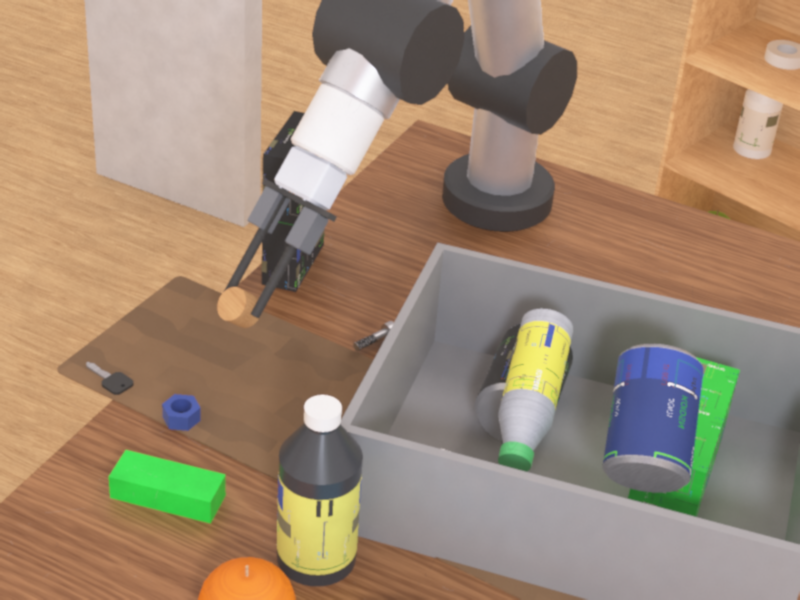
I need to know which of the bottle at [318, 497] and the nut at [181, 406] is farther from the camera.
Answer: the nut
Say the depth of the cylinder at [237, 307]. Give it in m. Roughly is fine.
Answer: 1.4m
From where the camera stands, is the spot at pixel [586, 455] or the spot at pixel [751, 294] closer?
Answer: the spot at pixel [586, 455]
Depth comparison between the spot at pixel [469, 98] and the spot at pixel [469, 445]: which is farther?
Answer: the spot at pixel [469, 98]
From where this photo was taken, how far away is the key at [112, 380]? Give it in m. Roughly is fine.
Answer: 1.5m
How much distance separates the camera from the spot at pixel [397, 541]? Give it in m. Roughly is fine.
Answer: 1.3m
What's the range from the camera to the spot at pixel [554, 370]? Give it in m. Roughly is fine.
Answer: 1.3m
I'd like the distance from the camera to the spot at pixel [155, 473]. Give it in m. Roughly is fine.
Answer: 1.3m
